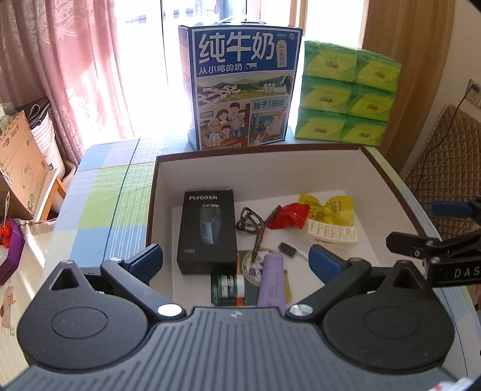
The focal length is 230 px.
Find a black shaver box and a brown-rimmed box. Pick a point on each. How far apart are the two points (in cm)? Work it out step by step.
Black shaver box: at (207, 246), depth ~ 28.8 cm
Brown-rimmed box: at (266, 177), depth ~ 36.2 cm
Gap in the image plane ~ 12.8 cm
Depth gap = 36.2 - 28.8 = 7.4 cm
Total distance = sqrt(gap in the image plane**2 + depth gap**2) = sqrt(12.8**2 + 7.4**2) = 14.8 cm
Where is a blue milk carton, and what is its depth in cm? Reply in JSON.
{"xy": [239, 71], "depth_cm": 35.9}
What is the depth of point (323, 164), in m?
0.361
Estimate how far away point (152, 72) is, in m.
1.141
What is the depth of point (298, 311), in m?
0.062
